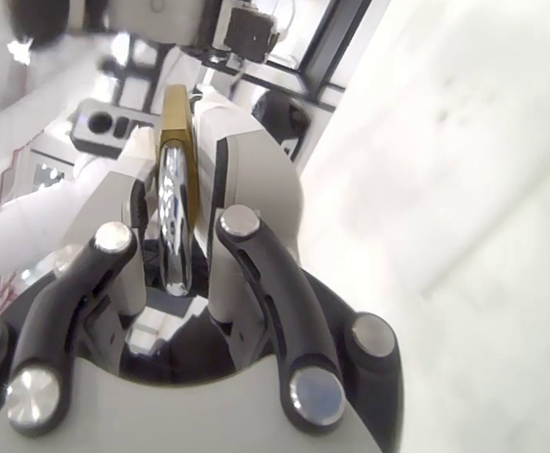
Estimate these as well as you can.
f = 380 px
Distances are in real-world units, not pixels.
> What is the Euclidean distance between point (457, 355) and point (417, 176)? A rough figure will do. Spell it out.
One hundred fifty millimetres
> Which one is less deep in the scene, point (337, 45) or point (539, 16)?
Point (539, 16)
> Looking at this photo, what's the depth of point (111, 135)? A rough figure will do. Spell it out.
Two hundred forty-one millimetres
> Compute the depth of point (378, 335) in camera coordinates. A rough figure will do. Spell it out.
Eighty-six millimetres
> Does point (457, 355) appear closer to the camera than point (417, 176) in this picture? Write 1 for yes and 0 for no.
1
> Give me the depth of point (516, 12). A rough figure will do. Spell it out.
Two hundred ninety-five millimetres
> how far away is point (378, 335) from point (539, 16)
A rough figure will do. Spell it out.
Three hundred five millimetres
